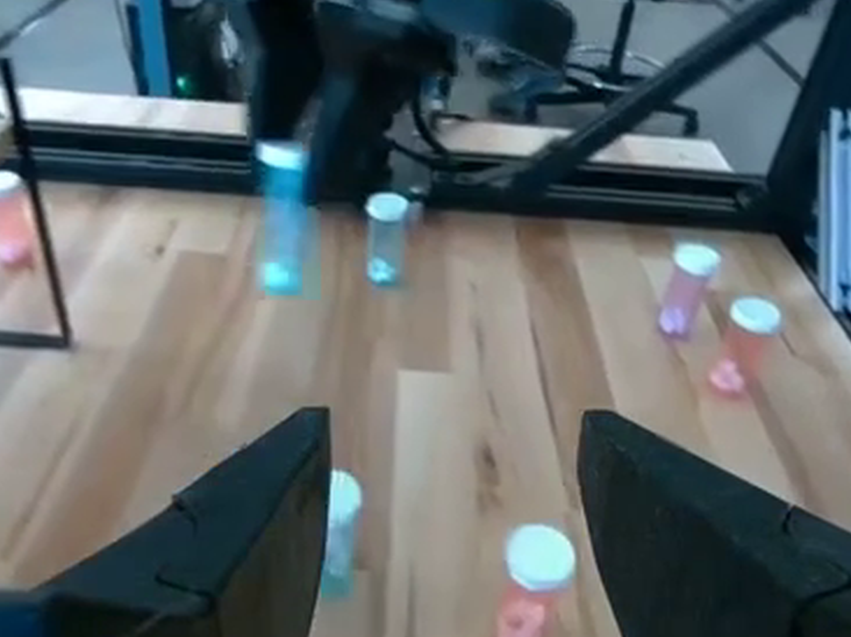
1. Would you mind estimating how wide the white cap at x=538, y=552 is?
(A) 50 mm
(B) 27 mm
B
